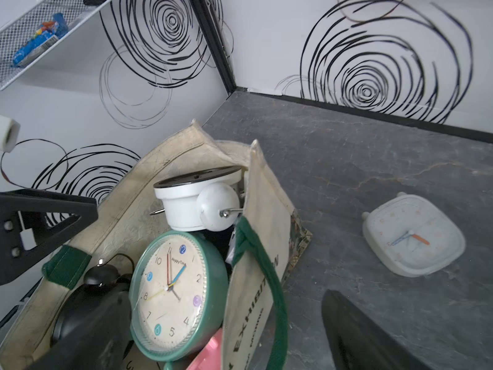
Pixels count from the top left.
In the gripper's forward direction, the gap from the tips to the teal clock at pixel 179,281 measures 0.10 metres.
To reach the white alarm clock at pixel 415,239, the hand has to go right.
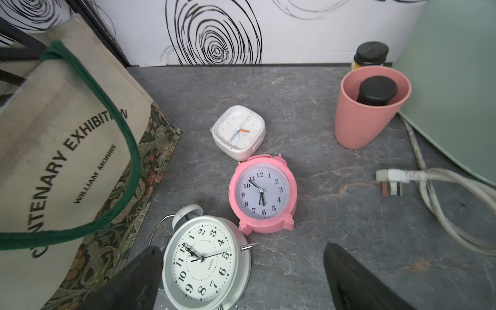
In the gripper's forward direction, the gap from the tips to the pink cup at pixel 360,121 measures 0.17 metres.
To reach the pink cup at pixel 360,121, the hand has to go right.
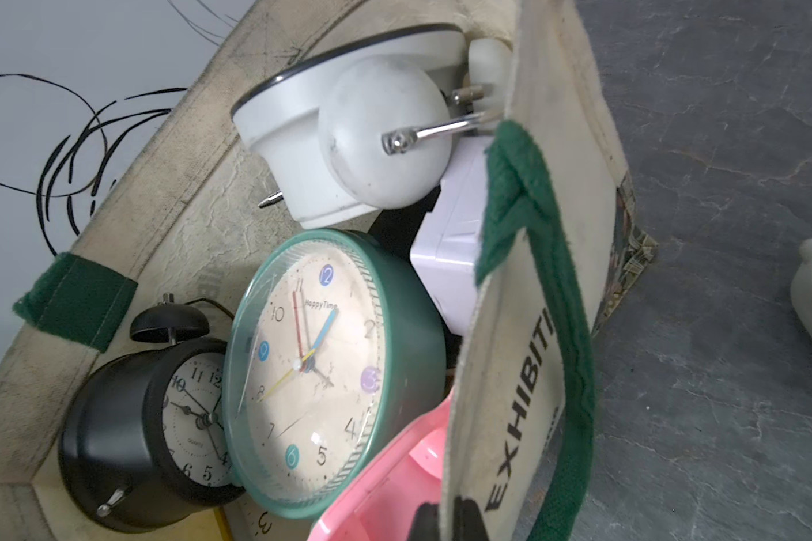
In the gripper's forward direction, the gap from the tips to the black clock at pixel 146,468 measures 0.06 metres.
To reach the teal clock at pixel 335,355, the hand has to go left.
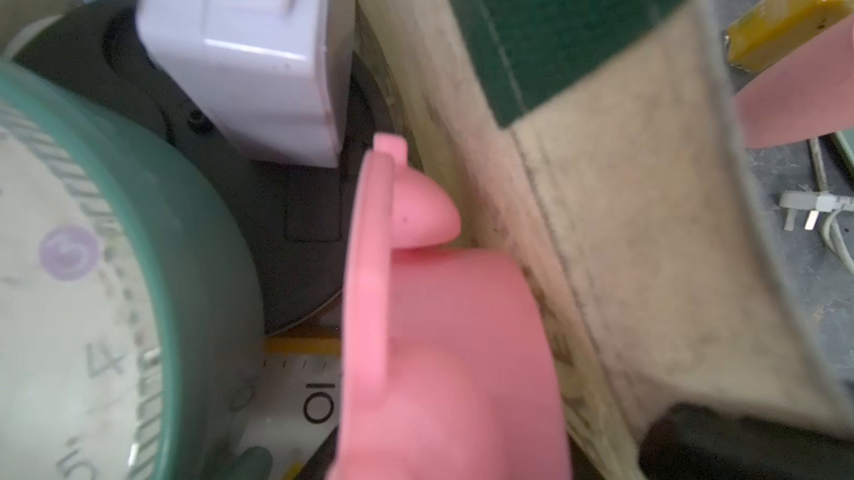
In the gripper's forward direction, the gap from the tips to the pink cup at pixel 816,95 measures 0.23 metres.
To reach the pink cup at pixel 816,95, the hand has to go right.
